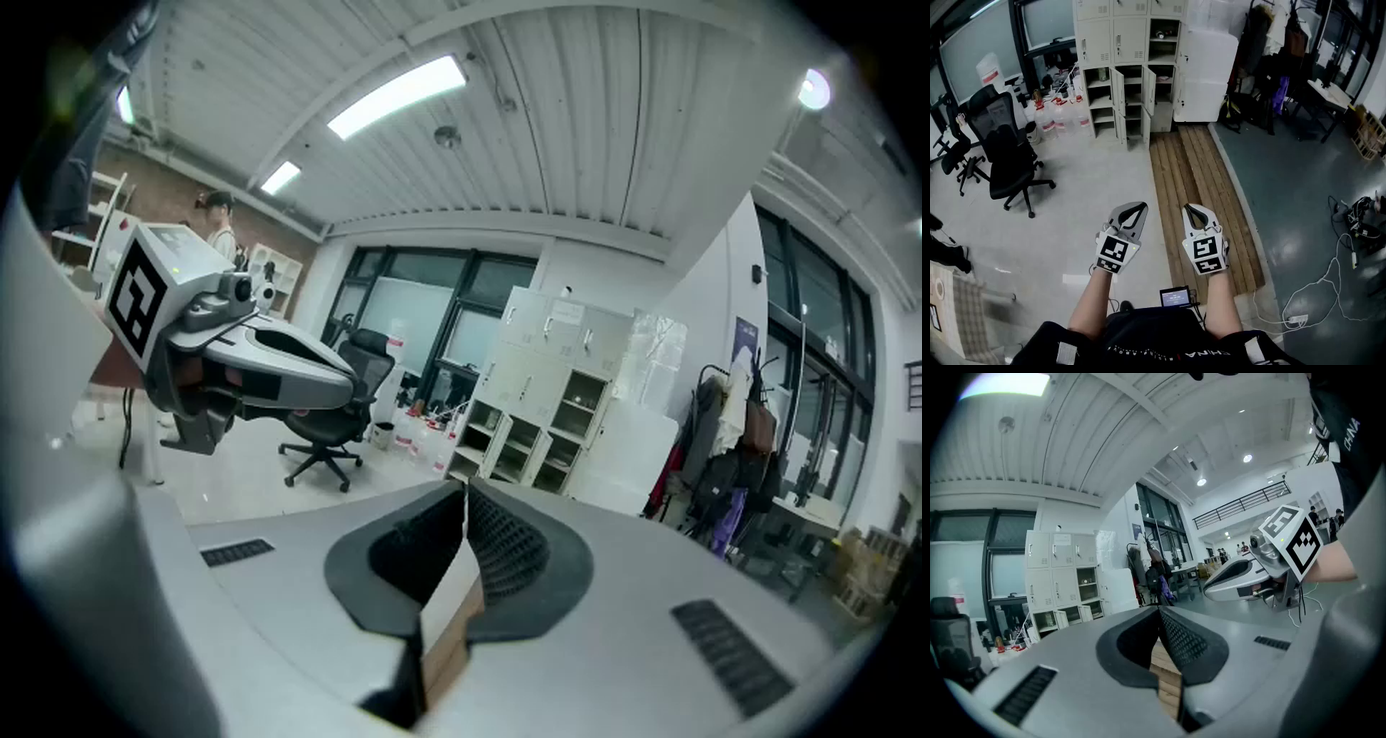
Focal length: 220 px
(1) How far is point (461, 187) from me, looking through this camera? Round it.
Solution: around 2.1 m
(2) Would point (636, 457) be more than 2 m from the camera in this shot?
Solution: no
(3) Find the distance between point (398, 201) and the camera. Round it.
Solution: around 2.7 m
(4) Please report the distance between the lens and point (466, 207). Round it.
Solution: around 2.4 m
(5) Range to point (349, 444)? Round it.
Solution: around 2.1 m
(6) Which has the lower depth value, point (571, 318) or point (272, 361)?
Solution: point (272, 361)
